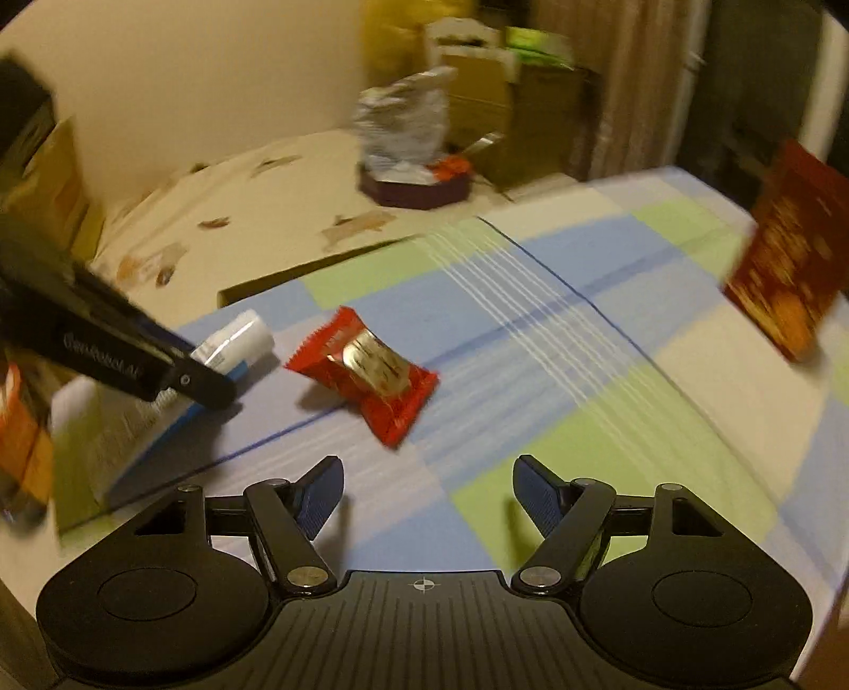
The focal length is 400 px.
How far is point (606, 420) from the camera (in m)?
0.211
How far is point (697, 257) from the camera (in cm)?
33.1
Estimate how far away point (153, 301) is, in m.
0.699
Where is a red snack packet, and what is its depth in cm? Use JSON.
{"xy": [343, 355], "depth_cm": 18.7}
